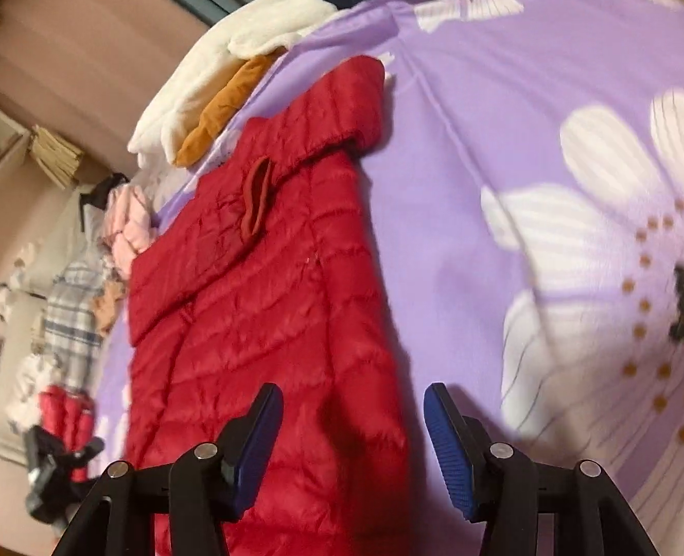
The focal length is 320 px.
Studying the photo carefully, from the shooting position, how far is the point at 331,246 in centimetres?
18.5

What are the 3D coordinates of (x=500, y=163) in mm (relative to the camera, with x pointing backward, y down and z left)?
(-153, -65, -86)

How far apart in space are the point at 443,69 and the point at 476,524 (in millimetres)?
336

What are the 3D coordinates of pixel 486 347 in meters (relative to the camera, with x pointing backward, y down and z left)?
(-0.112, 0.026, -0.056)

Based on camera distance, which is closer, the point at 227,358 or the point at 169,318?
the point at 227,358

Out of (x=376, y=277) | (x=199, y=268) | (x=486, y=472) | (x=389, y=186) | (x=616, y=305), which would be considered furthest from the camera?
(x=199, y=268)

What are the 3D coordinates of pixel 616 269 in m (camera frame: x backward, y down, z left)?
(-0.090, -0.006, -0.107)

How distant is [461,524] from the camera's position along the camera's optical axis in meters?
0.083

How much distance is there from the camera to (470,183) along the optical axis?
15.9 centimetres

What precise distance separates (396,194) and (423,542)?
18.8 cm

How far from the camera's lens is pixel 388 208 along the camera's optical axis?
0.194 m

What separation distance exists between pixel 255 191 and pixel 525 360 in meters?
0.237

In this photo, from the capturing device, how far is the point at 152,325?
0.347 m

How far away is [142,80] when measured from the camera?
1.049 m

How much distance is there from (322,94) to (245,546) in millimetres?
345

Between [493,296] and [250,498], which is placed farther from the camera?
[493,296]

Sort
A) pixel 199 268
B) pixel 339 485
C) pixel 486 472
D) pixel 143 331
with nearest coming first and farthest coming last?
pixel 486 472 → pixel 339 485 → pixel 199 268 → pixel 143 331

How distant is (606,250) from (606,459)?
8.1 centimetres

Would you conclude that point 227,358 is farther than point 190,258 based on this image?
No

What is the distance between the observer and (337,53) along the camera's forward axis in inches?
16.50

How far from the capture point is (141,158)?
0.651 m

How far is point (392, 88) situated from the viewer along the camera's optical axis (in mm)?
284
